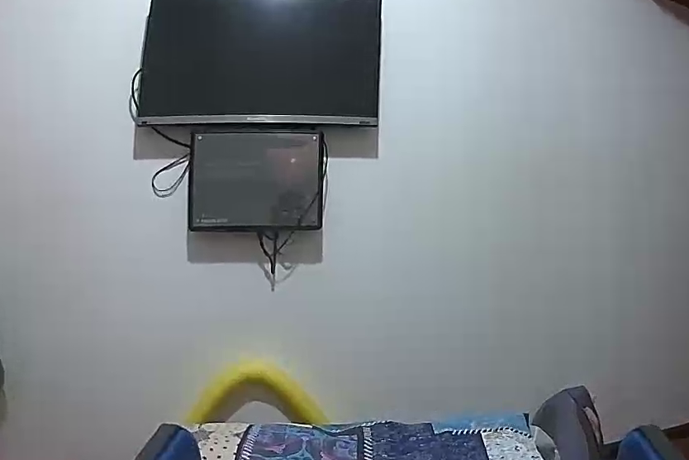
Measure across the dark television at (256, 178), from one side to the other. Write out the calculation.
Actual size ~ 28.6 cm
Edge pixels: (256, 131), (256, 231)
Apparent size = 231 - 131 = 100 px
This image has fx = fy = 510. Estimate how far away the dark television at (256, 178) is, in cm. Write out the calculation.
Depth = focal length * actual size / apparent size = 510 * 28.6 / 100 = 145.9 cm
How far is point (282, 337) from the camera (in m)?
1.526
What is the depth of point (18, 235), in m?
1.235
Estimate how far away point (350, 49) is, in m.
1.413
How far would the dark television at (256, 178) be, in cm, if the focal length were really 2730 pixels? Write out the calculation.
Depth = focal length * actual size / apparent size = 2730 * 28.6 / 100 = 780.8 cm
